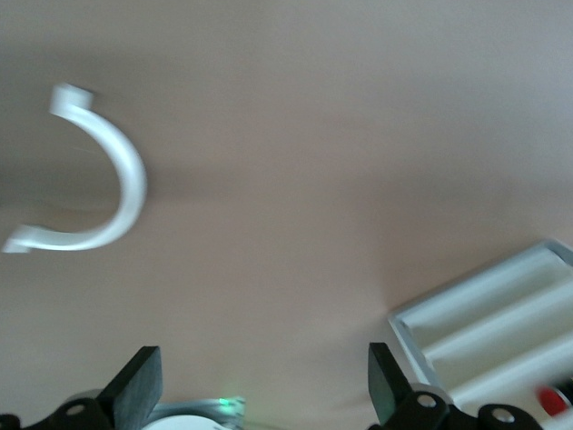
The spot at (373, 145) is how far from the camera?
The camera is 41.8 centimetres from the spot at (373, 145).

Is the camera closer to the spot at (393, 271) than to the spot at (218, 130)?
Nope.

Let me know whether the spot at (505, 285) is farther from the camera than 100 centimetres.
Nope.

